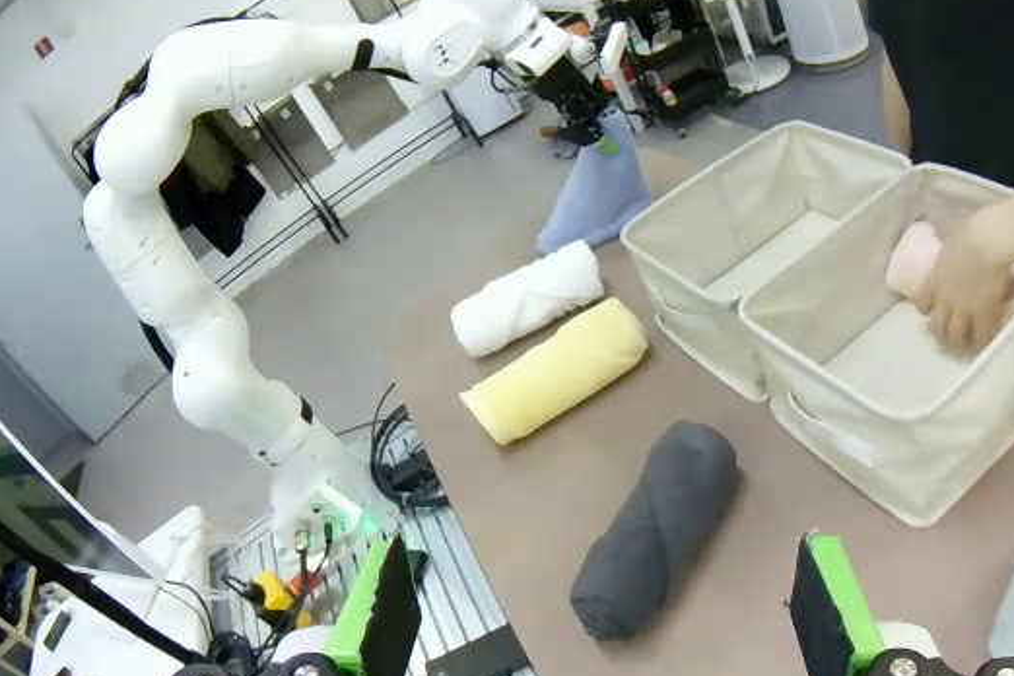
> Find the depth of the lavender-blue triangular towel located at (599,201).
a. 0.50 m b. 1.02 m
b
> Find the distance between the yellow rolled towel located at (554,371) and the camera.
a. 1.28 m b. 0.79 m
b
> Work out whether the white rolled towel located at (527,296) or the dark grey rolled terry towel located at (657,531) is the more distant one.
a. the white rolled towel b. the dark grey rolled terry towel
a
> What width must the gripper clear to close on the white rolled towel located at (527,296)?
a. 0.21 m b. 0.05 m c. 0.08 m d. 0.13 m
c
> Am I right that the dark grey rolled terry towel located at (657,531) is wider than 0.1 m?
a. Yes b. No
b
> What is the length of the dark grey rolled terry towel located at (657,531) at its widest or tallest, whichever is longer?
a. 1.50 m b. 0.21 m c. 0.41 m d. 0.78 m
b
